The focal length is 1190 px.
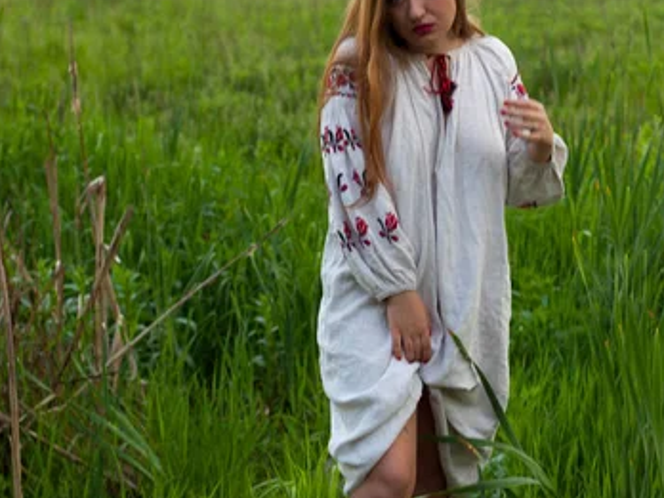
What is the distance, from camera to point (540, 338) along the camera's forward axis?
3197mm

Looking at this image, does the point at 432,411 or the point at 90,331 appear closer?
the point at 432,411

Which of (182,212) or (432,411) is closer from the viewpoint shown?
(432,411)

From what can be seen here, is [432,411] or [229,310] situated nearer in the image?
[432,411]

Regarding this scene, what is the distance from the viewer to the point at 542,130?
76.1 inches

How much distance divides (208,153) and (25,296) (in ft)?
5.63

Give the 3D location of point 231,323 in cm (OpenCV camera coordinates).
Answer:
(-29, 21, 344)

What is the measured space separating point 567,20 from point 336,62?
389 inches

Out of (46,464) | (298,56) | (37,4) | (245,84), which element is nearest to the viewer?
(46,464)

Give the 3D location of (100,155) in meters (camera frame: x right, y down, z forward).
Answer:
(-0.86, -0.35, 4.44)

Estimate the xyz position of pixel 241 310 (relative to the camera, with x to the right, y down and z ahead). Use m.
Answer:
(-0.26, 0.17, 3.42)

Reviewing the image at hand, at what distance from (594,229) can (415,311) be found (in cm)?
157

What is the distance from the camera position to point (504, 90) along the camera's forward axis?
201 centimetres

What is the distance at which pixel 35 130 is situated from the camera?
4.67m

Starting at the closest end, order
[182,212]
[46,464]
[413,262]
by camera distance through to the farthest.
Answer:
1. [413,262]
2. [46,464]
3. [182,212]

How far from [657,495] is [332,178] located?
72 centimetres

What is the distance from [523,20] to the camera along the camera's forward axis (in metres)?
11.5

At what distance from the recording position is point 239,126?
19.6 feet

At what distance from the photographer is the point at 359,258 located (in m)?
1.86

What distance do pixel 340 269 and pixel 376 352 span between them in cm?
15

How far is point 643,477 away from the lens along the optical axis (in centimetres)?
188

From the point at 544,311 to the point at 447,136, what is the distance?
1383mm

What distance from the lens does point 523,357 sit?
3130 mm
